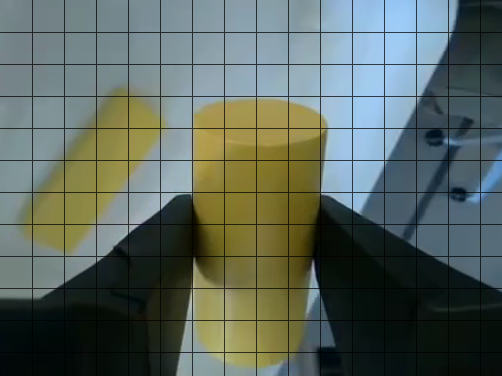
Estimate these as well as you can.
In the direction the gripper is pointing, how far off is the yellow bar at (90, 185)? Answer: ~0.085 m
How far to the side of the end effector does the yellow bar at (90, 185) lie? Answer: 0.070 m to the left
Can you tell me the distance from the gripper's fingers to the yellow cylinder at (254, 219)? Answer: ~0.022 m
